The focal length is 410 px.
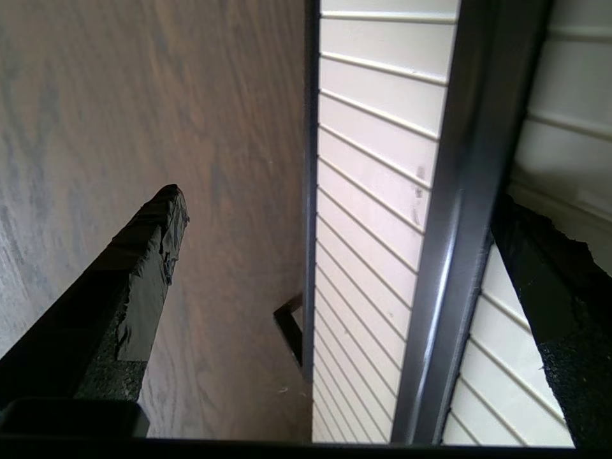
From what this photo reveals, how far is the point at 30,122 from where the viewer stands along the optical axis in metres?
0.314

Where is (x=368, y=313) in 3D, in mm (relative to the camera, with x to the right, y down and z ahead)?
(38, 51, 246)

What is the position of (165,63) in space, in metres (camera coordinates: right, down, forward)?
(-0.114, -0.135, 0.332)

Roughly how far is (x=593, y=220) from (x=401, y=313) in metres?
0.113

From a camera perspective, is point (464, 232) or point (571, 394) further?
point (464, 232)

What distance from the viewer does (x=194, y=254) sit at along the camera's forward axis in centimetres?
41.3

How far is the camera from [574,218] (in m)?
0.111

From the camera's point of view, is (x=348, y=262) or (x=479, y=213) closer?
(x=479, y=213)

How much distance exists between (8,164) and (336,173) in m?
0.262

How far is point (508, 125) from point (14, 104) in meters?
0.341

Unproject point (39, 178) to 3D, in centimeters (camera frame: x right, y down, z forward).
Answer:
(-21.8, -4.2, 33.2)

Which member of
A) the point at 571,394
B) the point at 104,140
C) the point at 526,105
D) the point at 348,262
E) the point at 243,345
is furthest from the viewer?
the point at 243,345

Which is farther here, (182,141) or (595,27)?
(182,141)

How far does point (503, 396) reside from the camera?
150 millimetres

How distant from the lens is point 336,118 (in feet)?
0.802

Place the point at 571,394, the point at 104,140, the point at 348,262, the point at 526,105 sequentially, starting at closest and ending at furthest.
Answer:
1. the point at 571,394
2. the point at 526,105
3. the point at 348,262
4. the point at 104,140

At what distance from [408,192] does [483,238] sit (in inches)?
2.01

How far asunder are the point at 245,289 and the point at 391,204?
290mm

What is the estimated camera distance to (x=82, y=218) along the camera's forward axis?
1.174 feet

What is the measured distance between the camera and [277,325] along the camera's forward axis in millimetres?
479

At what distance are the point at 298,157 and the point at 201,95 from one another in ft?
0.362

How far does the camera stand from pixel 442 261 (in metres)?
0.153

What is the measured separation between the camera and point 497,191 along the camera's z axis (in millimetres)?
129
